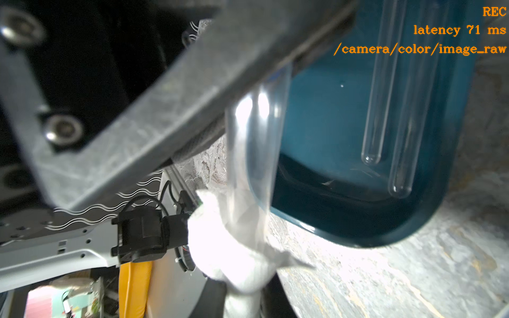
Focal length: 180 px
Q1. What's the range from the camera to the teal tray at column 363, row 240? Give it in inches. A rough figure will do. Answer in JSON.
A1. {"estimate_in": 4}

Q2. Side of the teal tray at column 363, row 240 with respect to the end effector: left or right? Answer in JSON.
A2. {"estimate": "right"}

